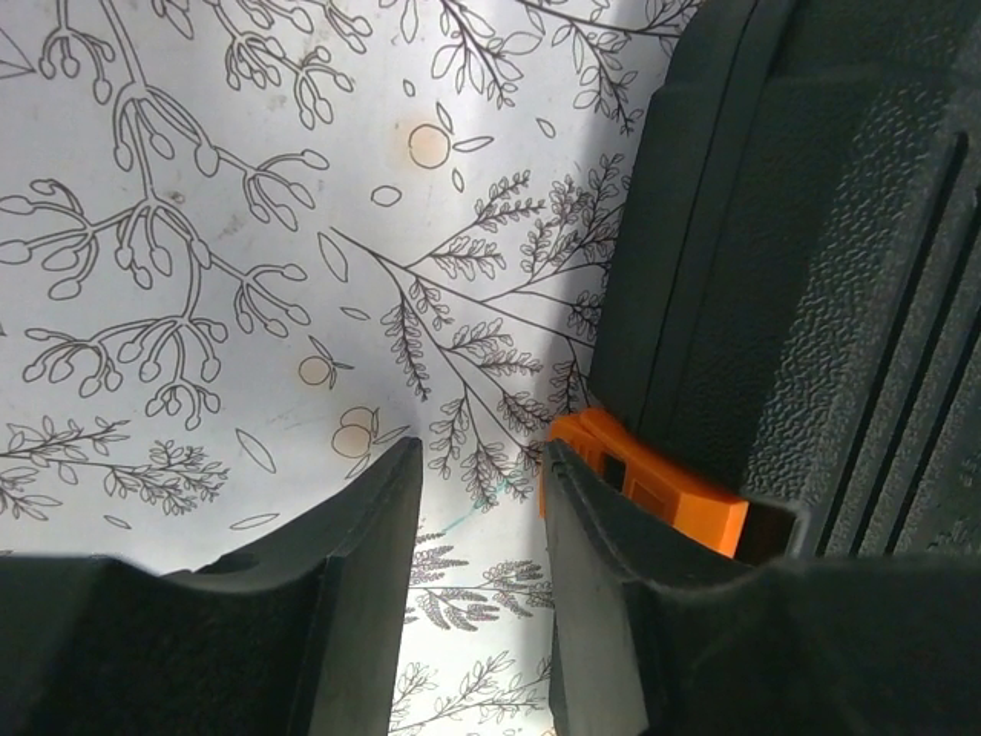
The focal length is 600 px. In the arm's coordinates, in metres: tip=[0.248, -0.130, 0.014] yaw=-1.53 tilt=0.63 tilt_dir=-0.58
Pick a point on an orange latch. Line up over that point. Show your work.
Orange latch: pixel (659, 483)
Spot straight below the gripper: (469, 438)
Offset right in the picture ≈ 0.023 m
Offset up in the picture ≈ 0.007 m, after correcting for the viewing angle (in raw pixels, the point is below the landing spot)
Picture right, in the arm's axes = (cos(yaw), sin(yaw)) = (cos(-1.53), sin(-1.53)) = (0.041, -0.999)
Picture up, in the arm's axes = (-sin(yaw), cos(yaw)) = (0.999, 0.041)
Move = offset right × picture right + offset up × picture up = 0.023 × (0.041, -0.999) + 0.007 × (0.999, 0.041) = (0.008, -0.023) m
New position = tip + move = (0.248, -0.130) + (0.008, -0.023) = (0.256, -0.153) m
Distance to move = √(0.008² + (-0.023)²) = 0.024 m
Lined up already (within 0.02 m)? 0.024 ≥ 0.02, so no
